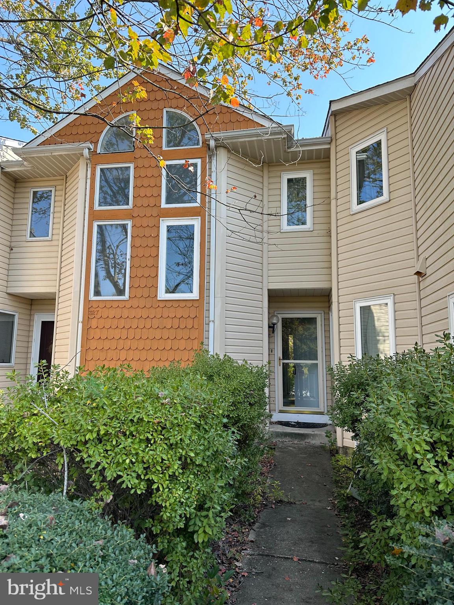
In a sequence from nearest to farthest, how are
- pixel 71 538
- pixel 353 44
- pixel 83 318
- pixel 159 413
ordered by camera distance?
pixel 71 538, pixel 159 413, pixel 353 44, pixel 83 318

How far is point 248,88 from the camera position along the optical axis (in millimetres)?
4961

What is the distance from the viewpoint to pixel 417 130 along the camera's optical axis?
5.96m

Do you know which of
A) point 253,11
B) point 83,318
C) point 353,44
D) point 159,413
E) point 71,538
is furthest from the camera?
point 83,318

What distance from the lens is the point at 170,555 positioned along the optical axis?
92.2 inches

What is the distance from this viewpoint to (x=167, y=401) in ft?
8.10

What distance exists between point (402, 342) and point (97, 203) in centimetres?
636

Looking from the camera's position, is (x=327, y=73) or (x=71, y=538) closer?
(x=71, y=538)

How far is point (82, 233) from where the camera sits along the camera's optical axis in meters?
7.96

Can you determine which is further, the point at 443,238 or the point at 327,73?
the point at 327,73

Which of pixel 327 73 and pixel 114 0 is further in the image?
pixel 327 73

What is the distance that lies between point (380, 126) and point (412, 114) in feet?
1.94

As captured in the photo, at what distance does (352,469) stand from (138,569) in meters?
3.20

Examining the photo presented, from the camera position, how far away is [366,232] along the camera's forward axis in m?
6.85

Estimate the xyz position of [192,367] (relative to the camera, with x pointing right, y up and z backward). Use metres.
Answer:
(-0.41, -0.79, -4.68)

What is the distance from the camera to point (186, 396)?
2566 millimetres

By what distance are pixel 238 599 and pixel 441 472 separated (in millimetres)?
1882

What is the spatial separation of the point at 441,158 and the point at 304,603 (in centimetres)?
499

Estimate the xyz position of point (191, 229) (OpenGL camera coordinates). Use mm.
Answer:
(-690, 1430, -7582)

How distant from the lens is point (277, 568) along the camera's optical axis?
322cm

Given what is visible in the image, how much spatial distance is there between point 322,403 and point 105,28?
744 cm

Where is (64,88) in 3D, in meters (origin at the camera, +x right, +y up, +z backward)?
(-2.33, 3.07, -5.55)

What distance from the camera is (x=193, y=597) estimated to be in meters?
2.35
